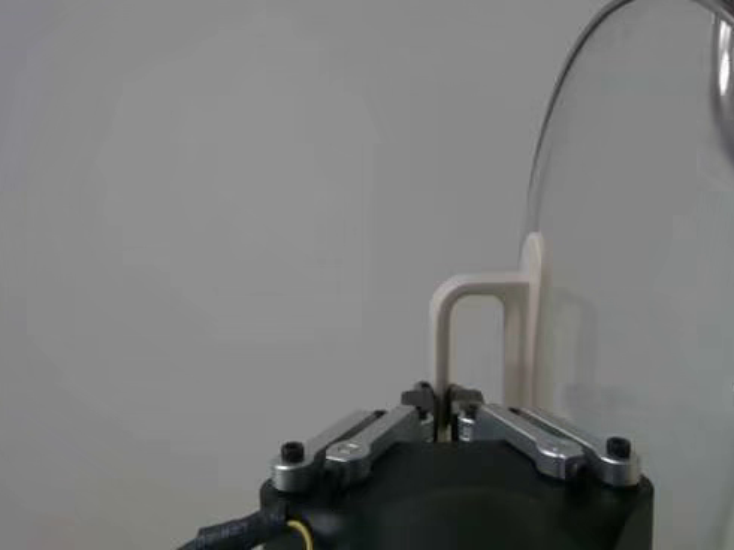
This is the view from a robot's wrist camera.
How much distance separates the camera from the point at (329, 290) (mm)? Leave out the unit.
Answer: 582
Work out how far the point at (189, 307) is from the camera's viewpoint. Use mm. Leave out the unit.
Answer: 609
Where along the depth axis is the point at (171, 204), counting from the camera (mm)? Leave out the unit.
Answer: 595
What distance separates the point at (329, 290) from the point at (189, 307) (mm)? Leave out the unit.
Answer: 172
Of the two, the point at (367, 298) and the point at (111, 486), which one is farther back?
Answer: point at (111, 486)
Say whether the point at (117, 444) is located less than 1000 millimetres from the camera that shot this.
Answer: Yes.
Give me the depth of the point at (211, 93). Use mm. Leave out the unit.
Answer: 578
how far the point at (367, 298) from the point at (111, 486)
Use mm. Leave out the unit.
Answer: 433
